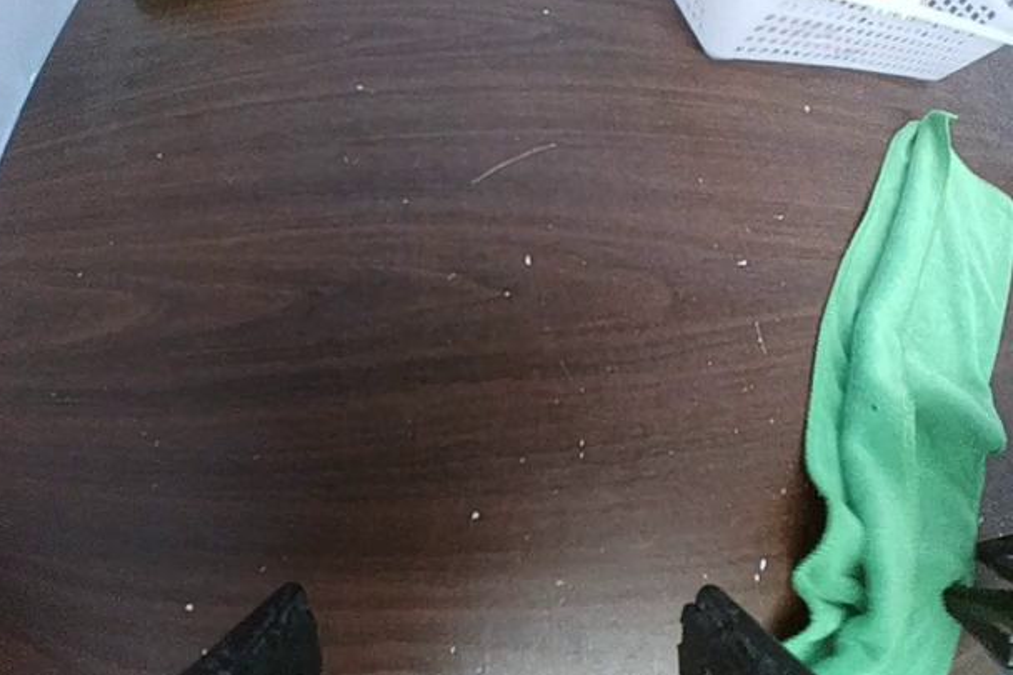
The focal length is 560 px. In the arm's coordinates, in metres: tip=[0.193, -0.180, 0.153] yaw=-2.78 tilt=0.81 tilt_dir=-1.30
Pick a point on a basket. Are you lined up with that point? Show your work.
Basket: pixel (755, 4)
Where the gripper would land, going straight down: (467, 575)
Error right in the image ≈ 0.158 m
Error up in the image ≈ 0.298 m
Image right, in the arm's axes = (cos(yaw), sin(yaw)) = (cos(-2.78), sin(-2.78)) = (-0.935, -0.354)
Image up, in the arm's axes = (-sin(yaw), cos(yaw)) = (0.354, -0.935)
Move = error right × image right + error up × image up = 0.158 × (-0.935, -0.354) + 0.298 × (0.354, -0.935) = (-0.042, -0.335) m
Goal = tip + move = (0.193, -0.180) + (-0.042, -0.335) = (0.151, -0.515) m
Distance to move = √((-0.042)² + (-0.335)²) = 0.338 m
Lined up (within 0.02 m)? 0.338 ≥ 0.02, so no
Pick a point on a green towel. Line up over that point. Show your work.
Green towel: pixel (903, 429)
Where the gripper would land, going straight down: (467, 575)
Error right in the image ≈ 0.216 m
Error up in the image ≈ 0.055 m
Image right, in the arm's axes = (cos(yaw), sin(yaw)) = (cos(-2.78), sin(-2.78)) = (-0.935, -0.354)
Image up, in the arm's axes = (-sin(yaw), cos(yaw)) = (0.354, -0.935)
Move = error right × image right + error up × image up = 0.216 × (-0.935, -0.354) + 0.055 × (0.354, -0.935) = (-0.182, -0.128) m
Goal = tip + move = (0.193, -0.180) + (-0.182, -0.128) = (0.011, -0.308) m
Distance to move = √((-0.182)² + (-0.128)²) = 0.223 m
Lined up already (within 0.02 m)? 0.223 ≥ 0.02, so no
